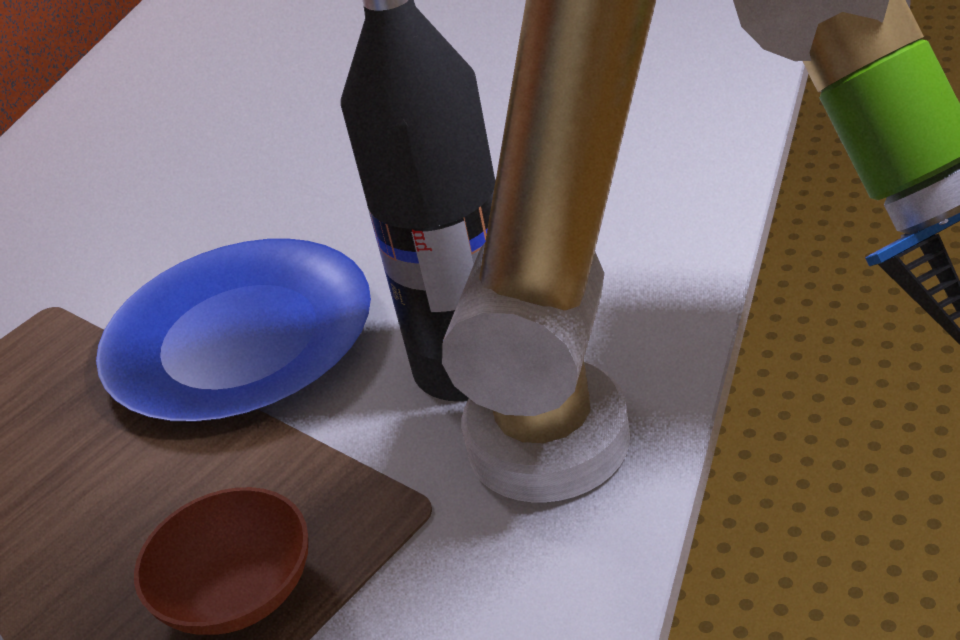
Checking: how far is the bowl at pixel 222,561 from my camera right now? About 0.845 meters.
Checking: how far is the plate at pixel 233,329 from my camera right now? About 1.035 meters.
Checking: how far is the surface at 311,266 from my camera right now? About 1.071 meters.
